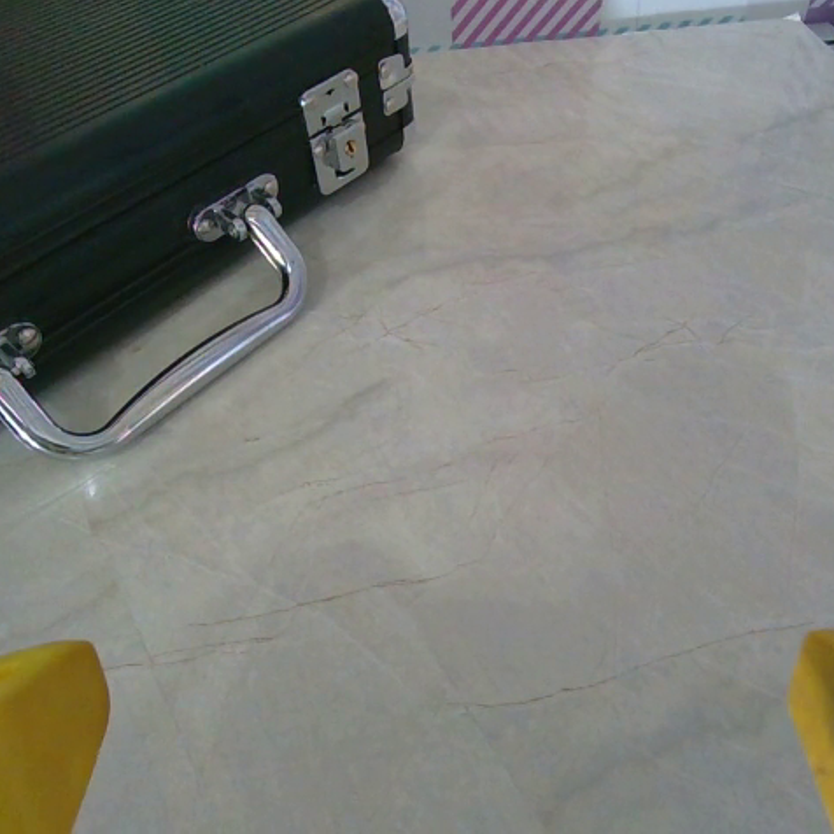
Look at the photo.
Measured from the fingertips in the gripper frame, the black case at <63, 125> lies twelve centimetres to the left, six centimetres up and sixteen centimetres forward.
